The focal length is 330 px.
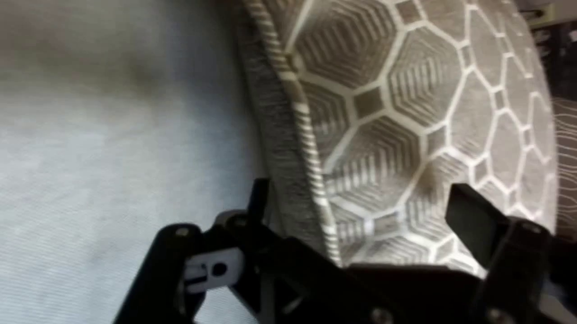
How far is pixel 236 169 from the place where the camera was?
0.707ft

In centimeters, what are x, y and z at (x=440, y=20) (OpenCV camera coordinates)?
(7.7, -7.4, 17.0)

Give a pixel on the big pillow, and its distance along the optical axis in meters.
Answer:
(415, 90), 0.162 meters

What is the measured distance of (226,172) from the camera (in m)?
0.210

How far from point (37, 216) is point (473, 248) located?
0.182 metres

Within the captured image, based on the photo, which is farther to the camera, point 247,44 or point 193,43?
point 193,43

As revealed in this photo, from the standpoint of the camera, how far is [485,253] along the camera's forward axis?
129 mm

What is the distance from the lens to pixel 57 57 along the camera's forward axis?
0.469 feet

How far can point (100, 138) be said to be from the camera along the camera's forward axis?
15.6 centimetres

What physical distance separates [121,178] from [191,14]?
0.331ft

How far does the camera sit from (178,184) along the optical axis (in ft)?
0.608

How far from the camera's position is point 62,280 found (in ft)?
0.474

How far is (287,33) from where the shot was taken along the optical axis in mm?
148

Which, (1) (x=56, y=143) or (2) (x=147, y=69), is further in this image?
(2) (x=147, y=69)

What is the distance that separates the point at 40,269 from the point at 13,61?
0.281ft

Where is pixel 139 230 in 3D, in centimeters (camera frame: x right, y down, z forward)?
(-7.8, 3.4, 16.9)

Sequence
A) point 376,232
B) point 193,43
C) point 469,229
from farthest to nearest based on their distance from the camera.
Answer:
point 193,43, point 376,232, point 469,229

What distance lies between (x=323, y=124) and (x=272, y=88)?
0.107 feet
